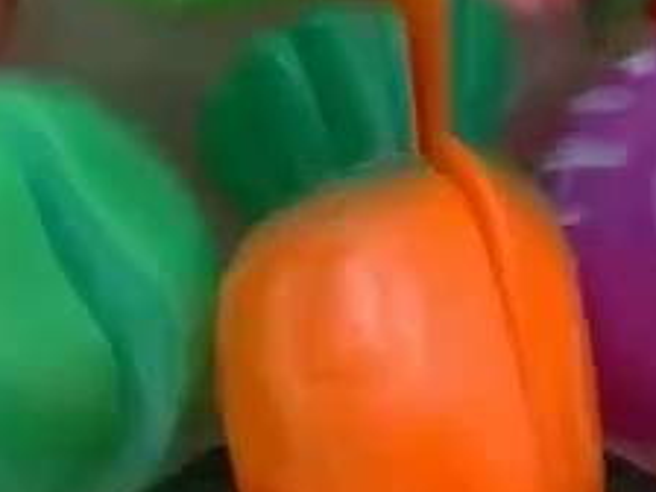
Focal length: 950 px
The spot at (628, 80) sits 10.7 cm from the camera.
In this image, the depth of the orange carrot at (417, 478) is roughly 7.5 cm.
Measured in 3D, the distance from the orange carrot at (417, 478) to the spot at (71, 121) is 4.9 cm.
